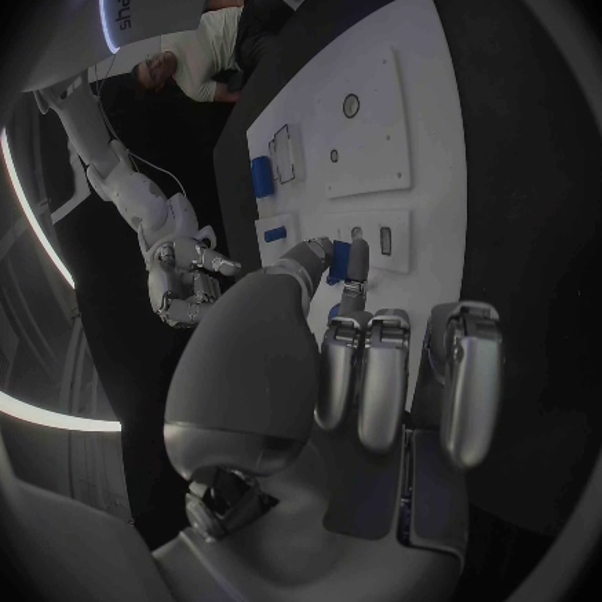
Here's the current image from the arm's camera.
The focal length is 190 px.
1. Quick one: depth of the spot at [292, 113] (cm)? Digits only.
22.0
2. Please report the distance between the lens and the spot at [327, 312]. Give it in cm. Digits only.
28.3
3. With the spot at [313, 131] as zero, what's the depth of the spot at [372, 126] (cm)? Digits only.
-6.4
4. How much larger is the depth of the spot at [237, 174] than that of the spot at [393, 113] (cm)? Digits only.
30.2
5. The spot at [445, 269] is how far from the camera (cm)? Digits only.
13.4
